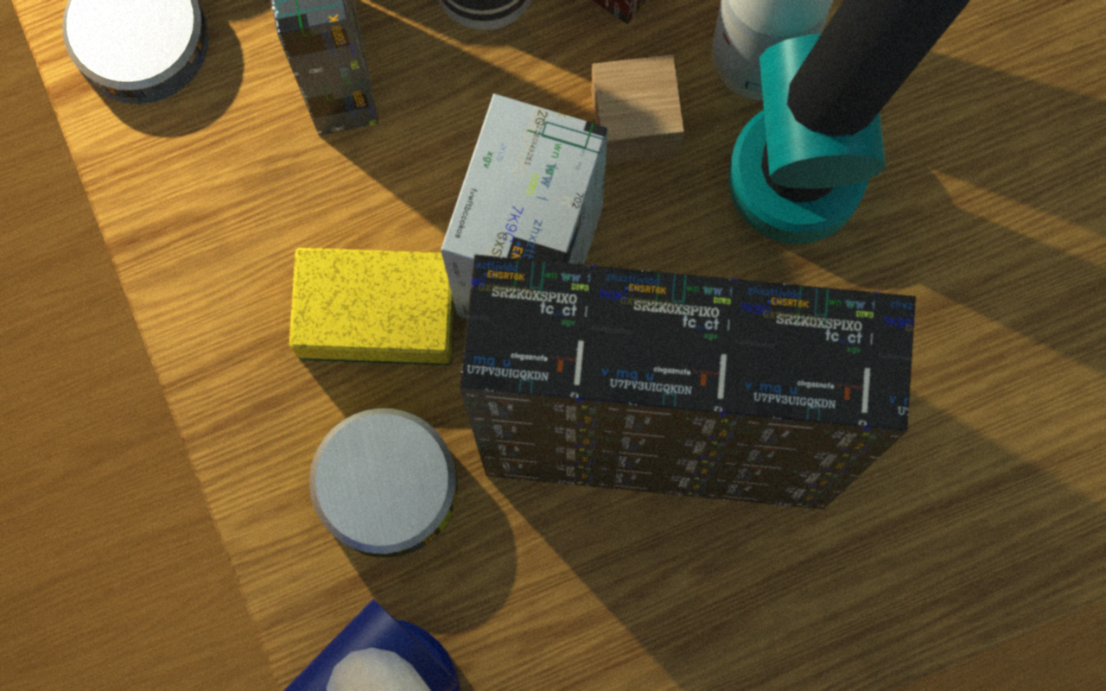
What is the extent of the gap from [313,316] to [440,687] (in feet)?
0.821

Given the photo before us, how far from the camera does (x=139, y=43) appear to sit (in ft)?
3.855

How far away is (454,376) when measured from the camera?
1167 millimetres

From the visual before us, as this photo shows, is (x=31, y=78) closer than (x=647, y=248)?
No

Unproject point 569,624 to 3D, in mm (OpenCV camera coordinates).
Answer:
(10, 164, 1137)

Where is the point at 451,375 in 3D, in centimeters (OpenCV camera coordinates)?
(-6.1, 1.8, 116.7)

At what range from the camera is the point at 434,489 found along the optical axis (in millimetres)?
1118

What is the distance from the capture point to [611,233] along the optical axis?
3.887ft

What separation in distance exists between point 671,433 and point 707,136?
31.7 centimetres

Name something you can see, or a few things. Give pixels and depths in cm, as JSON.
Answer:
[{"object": "box", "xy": [682, 381], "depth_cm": 86.9}, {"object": "cube", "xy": [638, 108], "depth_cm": 115.0}]

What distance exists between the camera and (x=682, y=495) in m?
1.149

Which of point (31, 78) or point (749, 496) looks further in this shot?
point (31, 78)

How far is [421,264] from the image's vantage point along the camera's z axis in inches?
44.97

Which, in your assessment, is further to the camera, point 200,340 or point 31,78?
point 31,78

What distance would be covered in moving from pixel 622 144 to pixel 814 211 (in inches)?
4.77

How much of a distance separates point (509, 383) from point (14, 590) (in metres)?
1.071

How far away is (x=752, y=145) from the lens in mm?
1159

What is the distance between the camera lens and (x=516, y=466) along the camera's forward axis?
1.101 metres
